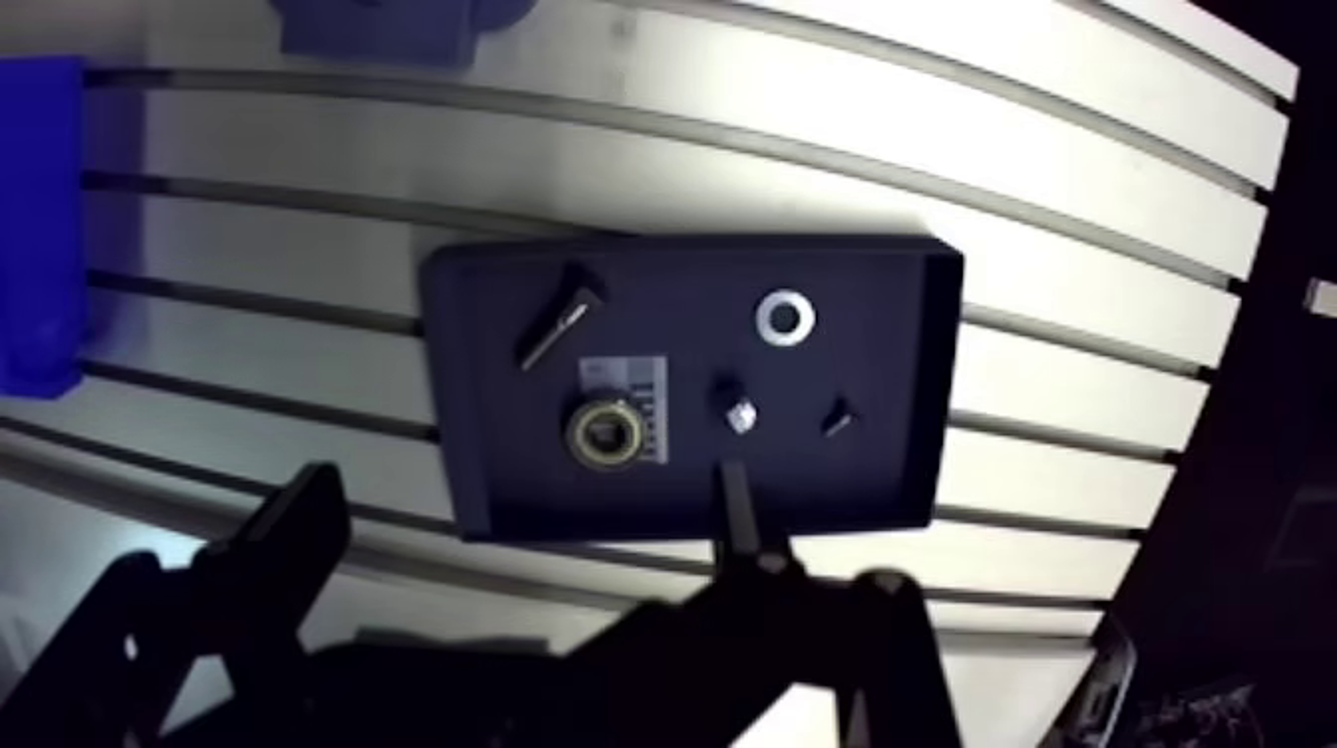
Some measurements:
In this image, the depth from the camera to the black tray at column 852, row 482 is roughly 34.0 cm.
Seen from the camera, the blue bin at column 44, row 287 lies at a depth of 26.6 cm.
